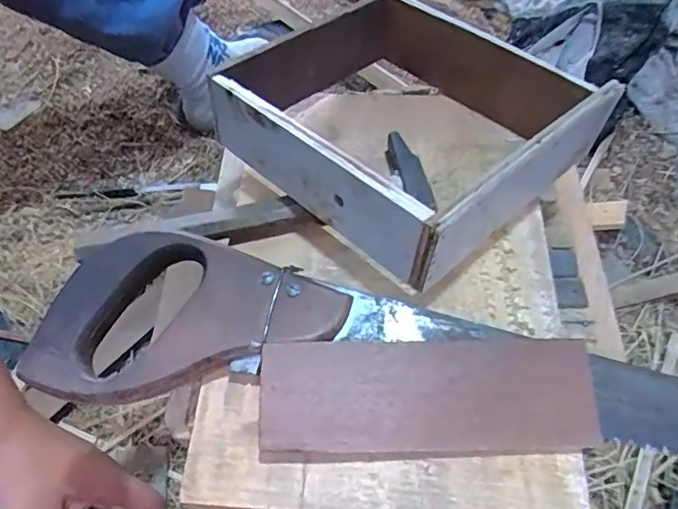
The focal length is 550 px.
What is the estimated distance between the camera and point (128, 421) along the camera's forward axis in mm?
525

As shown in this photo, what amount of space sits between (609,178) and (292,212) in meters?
0.563

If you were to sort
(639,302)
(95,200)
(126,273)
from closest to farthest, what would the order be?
(126,273)
(639,302)
(95,200)

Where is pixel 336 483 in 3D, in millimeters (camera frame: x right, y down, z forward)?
(-1, 107, 255)

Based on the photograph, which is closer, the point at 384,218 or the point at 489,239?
the point at 384,218

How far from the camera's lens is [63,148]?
0.798 metres

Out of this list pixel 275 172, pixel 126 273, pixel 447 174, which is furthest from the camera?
pixel 447 174

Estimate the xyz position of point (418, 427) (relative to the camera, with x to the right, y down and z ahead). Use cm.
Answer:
(3.8, 8.2, 25.9)

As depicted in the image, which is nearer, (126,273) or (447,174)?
(126,273)

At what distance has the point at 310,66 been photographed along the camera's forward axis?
38.8 centimetres

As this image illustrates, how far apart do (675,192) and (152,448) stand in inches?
27.56

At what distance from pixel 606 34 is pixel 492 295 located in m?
0.671

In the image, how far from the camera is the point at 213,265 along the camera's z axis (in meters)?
0.294

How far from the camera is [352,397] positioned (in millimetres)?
261

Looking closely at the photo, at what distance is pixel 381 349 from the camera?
27.0 cm

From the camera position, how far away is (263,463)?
26.3 cm

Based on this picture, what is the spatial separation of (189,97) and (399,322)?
0.619m

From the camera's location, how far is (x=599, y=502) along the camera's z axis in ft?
1.661

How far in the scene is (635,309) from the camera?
24.71 inches

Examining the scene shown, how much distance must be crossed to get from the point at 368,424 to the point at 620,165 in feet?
2.077

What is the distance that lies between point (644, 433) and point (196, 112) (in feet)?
2.317

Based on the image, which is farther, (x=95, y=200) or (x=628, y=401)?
(x=95, y=200)

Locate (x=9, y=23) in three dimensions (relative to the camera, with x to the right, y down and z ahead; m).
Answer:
(-0.575, -0.403, 0.936)
